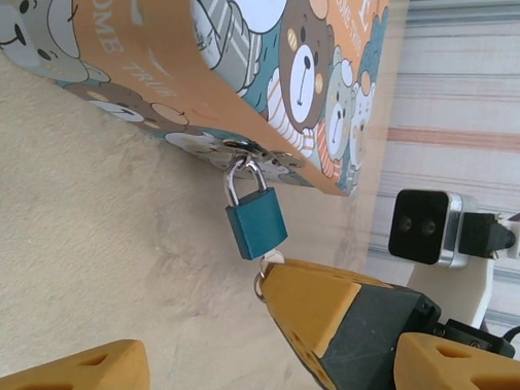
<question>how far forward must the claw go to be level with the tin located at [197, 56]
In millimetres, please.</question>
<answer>27 mm.</answer>
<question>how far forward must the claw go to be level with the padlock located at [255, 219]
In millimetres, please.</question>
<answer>81 mm.</answer>
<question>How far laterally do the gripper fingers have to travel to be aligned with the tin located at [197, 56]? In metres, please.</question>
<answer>Left 0.016 m.</answer>
